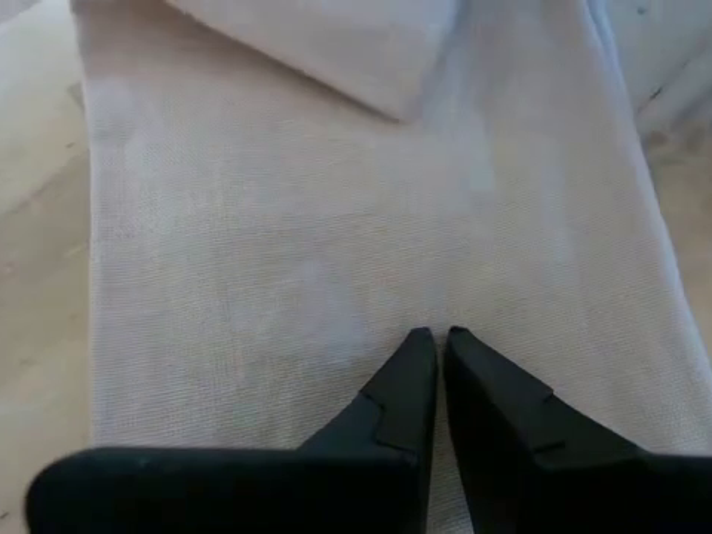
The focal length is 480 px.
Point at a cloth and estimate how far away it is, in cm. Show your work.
Location: (313, 227)
Endpoints: (92, 226), (663, 226)
Apparent size = 663 - 92 = 571 px
True size ≈ 13.3 cm
Depth = focal length * true size / apparent size = 480 * 13.3 / 571 = 11.2 cm
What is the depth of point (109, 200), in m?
0.109
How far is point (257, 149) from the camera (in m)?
0.115
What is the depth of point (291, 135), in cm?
11.7
